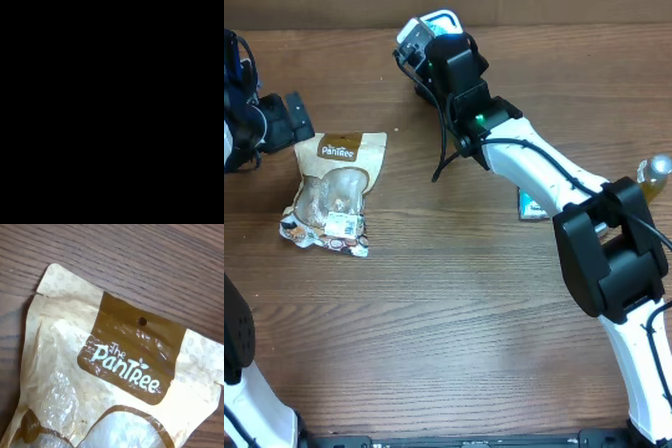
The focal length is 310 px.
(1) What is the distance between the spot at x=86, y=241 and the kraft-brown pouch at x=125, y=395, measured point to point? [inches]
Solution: About 4.4 inches.
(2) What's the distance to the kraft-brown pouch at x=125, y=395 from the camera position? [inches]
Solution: About 8.5 inches.
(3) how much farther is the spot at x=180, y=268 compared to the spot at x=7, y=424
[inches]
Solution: About 1.8 inches.
